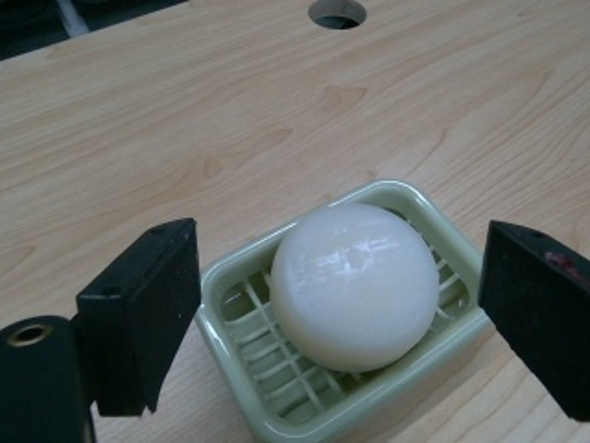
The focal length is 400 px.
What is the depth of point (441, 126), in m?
0.267
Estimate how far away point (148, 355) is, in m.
0.070
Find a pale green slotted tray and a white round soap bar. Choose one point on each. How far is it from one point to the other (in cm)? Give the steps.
Pale green slotted tray: at (305, 401), depth: about 15.6 cm
White round soap bar: at (353, 272), depth: about 14.9 cm
Offset in the image plane: about 5.4 cm
Depth offset = 15.6 - 14.9 = 0.7 cm
Distance = sqrt(offset in the image plane^2 + depth offset^2) = sqrt(5.4^2 + 0.7^2) = 5.4 cm
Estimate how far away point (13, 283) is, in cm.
20.0
